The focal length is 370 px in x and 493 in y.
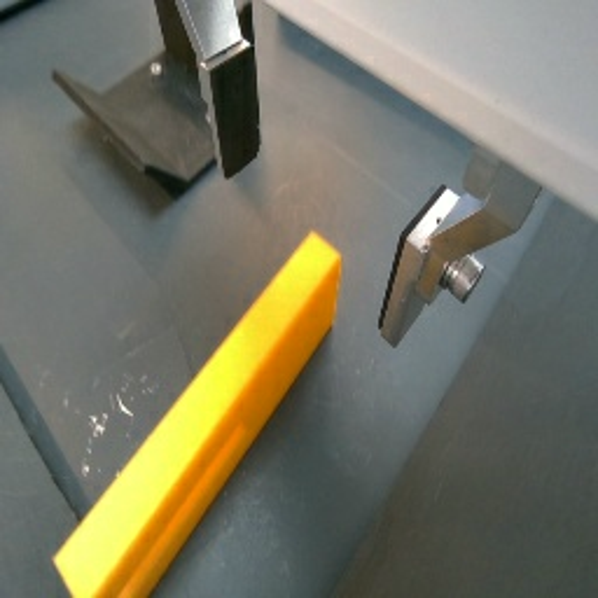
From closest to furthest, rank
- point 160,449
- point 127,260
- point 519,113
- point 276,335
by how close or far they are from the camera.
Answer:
point 519,113 < point 160,449 < point 276,335 < point 127,260

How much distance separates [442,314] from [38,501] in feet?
0.760

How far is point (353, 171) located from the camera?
282mm

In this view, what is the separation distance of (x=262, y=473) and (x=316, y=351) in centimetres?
6.1

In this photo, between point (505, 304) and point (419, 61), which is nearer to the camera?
point (419, 61)

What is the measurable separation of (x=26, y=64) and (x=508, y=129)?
0.432 metres

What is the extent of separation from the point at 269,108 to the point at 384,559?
26.8cm

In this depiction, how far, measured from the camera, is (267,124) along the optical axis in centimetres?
30.5

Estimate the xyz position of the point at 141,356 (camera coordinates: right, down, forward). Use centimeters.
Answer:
(-9.1, 2.6, 22.0)

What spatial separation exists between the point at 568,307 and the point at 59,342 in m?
0.289

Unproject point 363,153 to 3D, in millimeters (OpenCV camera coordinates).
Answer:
(57, -88, 291)

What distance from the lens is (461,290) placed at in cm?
10.9

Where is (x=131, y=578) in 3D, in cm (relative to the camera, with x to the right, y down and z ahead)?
(-6.3, 8.3, 14.3)

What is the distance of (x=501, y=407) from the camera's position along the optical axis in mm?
171

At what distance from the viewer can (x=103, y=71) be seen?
34.0 cm

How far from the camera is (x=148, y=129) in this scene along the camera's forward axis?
0.294m

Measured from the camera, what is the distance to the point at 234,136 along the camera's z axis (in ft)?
0.461

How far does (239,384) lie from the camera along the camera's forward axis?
0.511ft

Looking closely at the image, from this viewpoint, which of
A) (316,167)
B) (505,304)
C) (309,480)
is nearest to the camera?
(309,480)

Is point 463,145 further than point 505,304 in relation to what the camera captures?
Yes

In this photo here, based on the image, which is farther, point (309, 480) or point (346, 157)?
point (346, 157)

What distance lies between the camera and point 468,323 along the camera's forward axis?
0.744 feet
